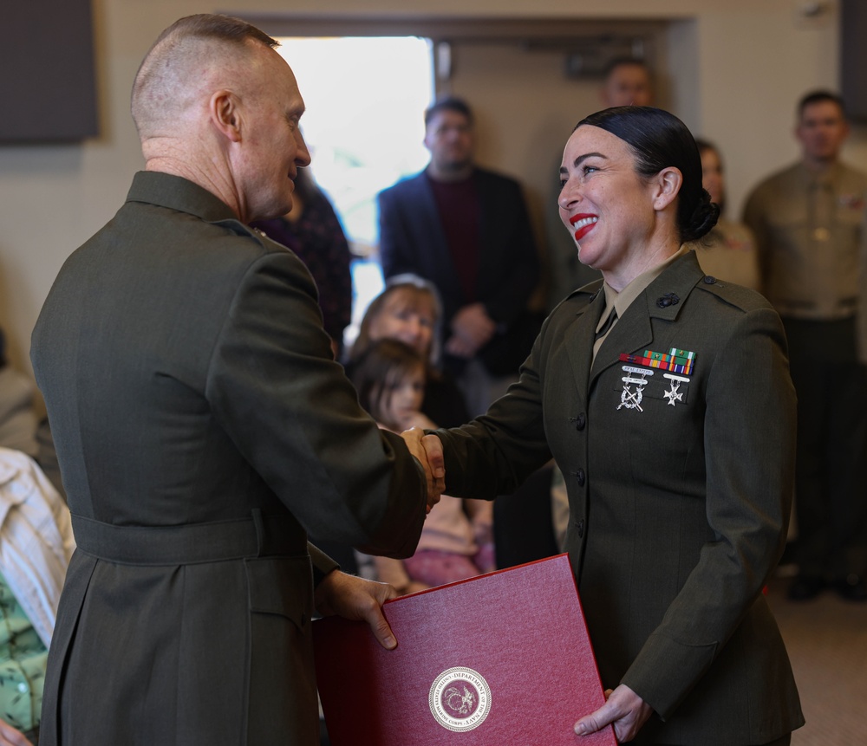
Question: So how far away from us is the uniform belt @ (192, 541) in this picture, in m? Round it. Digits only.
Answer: 2.3

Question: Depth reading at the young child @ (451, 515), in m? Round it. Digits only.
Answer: 4.4

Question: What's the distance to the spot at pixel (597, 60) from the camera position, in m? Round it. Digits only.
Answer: 6.2

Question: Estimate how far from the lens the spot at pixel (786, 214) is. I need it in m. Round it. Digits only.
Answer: 5.8

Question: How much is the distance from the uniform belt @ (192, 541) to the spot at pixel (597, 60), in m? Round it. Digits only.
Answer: 4.3

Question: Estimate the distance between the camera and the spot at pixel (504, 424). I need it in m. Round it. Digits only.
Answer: 2.9

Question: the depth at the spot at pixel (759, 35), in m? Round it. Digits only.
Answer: 6.1

